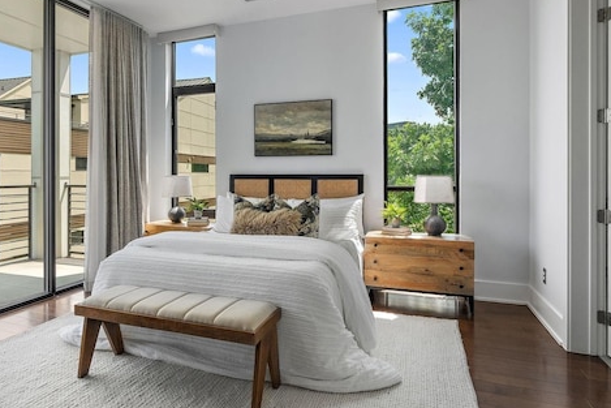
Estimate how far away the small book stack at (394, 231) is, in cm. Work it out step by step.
Endpoints: (381, 231), (411, 231)
Actual span ≈ 27.8 cm
Apparent span = 411 - 381 = 30 px
Focal length ≈ 410 px
Depth = focal length × actual span / apparent span = 410 × 27.8 / 30 = 379.9 cm
